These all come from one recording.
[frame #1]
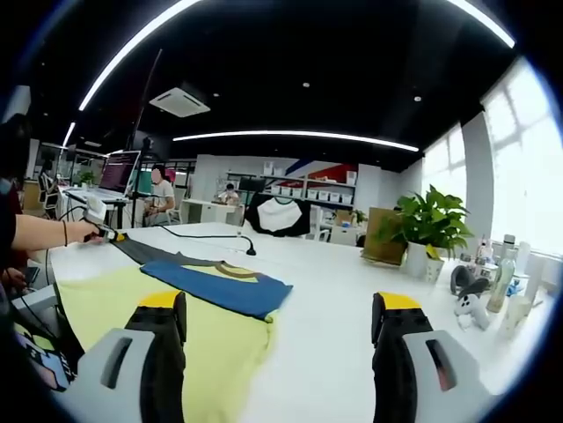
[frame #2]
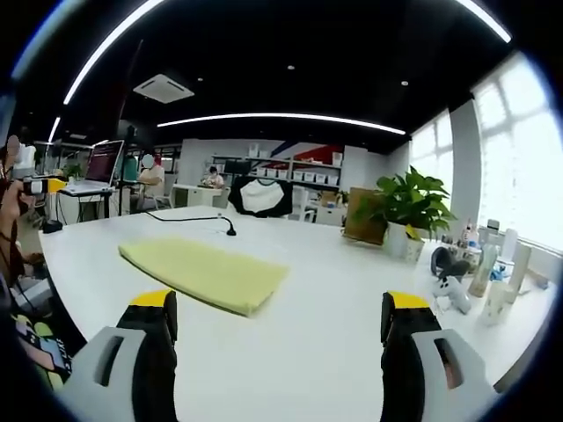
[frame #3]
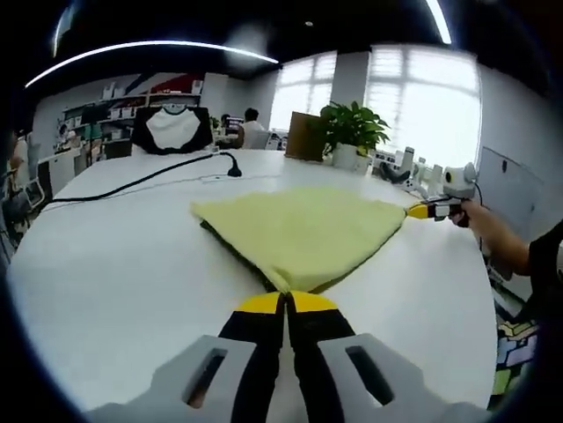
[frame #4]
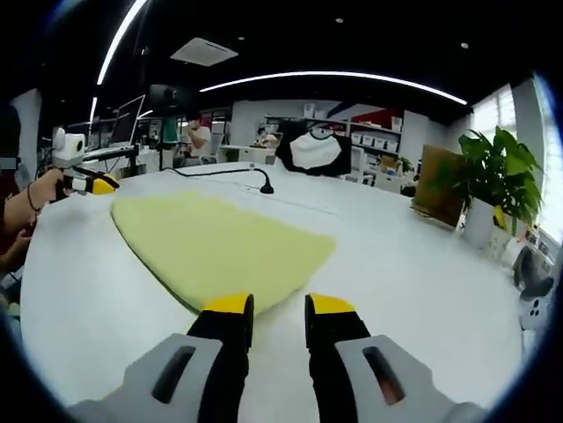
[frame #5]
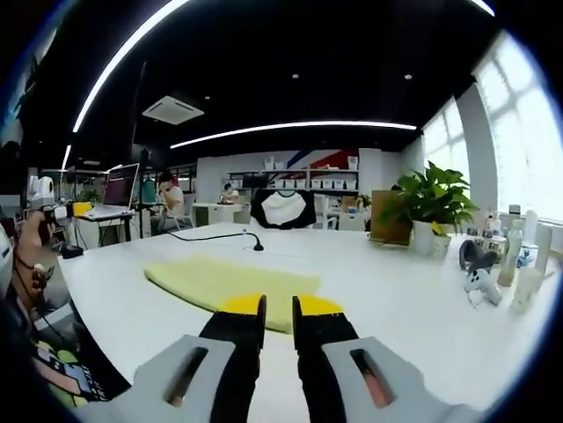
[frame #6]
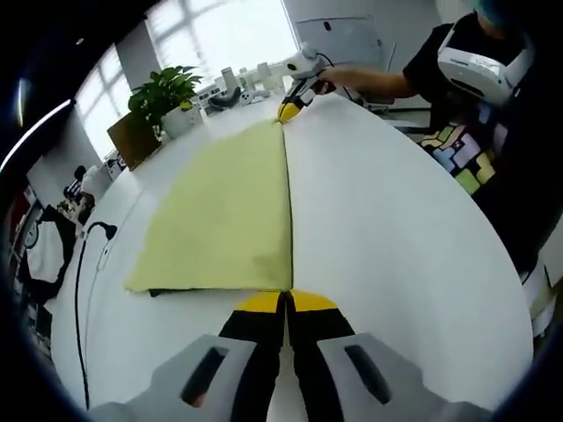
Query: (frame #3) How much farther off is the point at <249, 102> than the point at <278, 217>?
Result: 4335 mm
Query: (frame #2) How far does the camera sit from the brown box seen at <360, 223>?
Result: 843 mm
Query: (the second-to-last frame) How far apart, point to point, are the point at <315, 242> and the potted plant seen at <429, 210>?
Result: 506 mm
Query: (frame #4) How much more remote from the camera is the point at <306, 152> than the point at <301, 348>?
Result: 962 mm
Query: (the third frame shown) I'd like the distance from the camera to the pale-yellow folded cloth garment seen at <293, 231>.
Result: 220 mm
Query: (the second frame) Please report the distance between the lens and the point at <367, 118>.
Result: 3274 mm
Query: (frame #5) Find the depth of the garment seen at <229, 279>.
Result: 390 mm
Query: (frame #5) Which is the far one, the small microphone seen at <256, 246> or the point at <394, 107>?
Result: the point at <394, 107>
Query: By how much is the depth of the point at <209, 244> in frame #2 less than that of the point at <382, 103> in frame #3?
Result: 1524 mm
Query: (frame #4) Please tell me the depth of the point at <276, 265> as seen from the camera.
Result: 203 mm
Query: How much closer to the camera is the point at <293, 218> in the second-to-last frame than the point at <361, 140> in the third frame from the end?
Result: 2958 mm
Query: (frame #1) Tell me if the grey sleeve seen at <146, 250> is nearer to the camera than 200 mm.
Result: nope
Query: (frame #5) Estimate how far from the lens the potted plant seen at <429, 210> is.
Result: 491 mm
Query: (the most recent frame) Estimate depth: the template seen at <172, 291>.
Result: 143 mm
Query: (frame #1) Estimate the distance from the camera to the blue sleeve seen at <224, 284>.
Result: 370 mm
